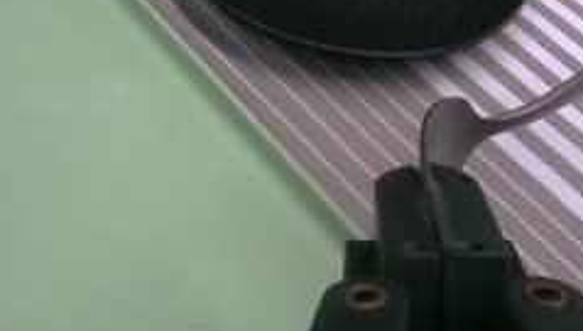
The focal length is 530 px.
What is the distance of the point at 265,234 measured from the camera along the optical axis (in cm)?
21.2

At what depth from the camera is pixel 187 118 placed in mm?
240

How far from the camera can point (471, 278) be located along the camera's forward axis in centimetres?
7.5

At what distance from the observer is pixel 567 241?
0.725 feet

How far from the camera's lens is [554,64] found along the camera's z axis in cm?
28.4

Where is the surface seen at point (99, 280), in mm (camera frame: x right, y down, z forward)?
(-67, 41, 200)

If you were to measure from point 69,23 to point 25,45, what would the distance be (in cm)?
2.2

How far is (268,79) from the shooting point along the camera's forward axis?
0.26m

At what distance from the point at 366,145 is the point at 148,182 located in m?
0.09

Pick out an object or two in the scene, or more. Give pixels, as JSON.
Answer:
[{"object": "spoon", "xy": [522, 109]}]

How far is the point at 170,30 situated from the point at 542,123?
0.19 metres

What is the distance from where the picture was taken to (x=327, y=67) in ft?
0.88

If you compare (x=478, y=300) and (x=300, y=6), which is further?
(x=300, y=6)

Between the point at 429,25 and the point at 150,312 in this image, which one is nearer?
the point at 150,312

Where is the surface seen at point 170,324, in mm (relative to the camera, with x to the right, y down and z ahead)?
(-41, 55, 192)

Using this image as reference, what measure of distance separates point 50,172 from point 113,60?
62mm

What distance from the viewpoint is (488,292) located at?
7.5 cm

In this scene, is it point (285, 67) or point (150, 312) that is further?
point (285, 67)
